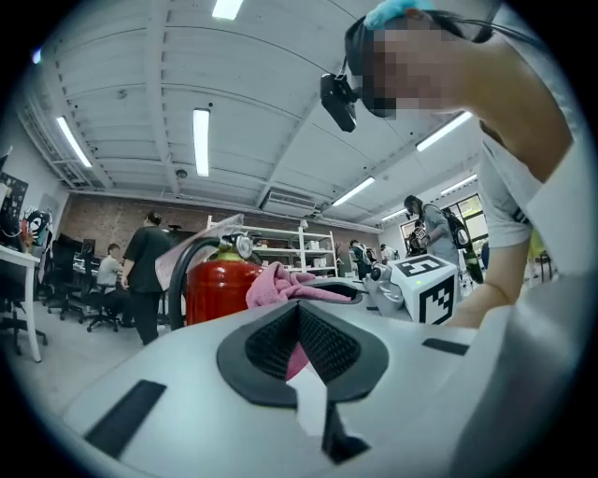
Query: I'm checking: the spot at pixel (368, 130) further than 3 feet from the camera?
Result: yes
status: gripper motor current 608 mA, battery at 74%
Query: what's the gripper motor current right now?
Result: the gripper motor current is 608 mA.
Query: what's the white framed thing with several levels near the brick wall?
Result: a shelving rack
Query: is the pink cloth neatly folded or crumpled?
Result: the pink cloth is crumpled up.
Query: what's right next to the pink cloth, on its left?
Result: a red fire extinguisher
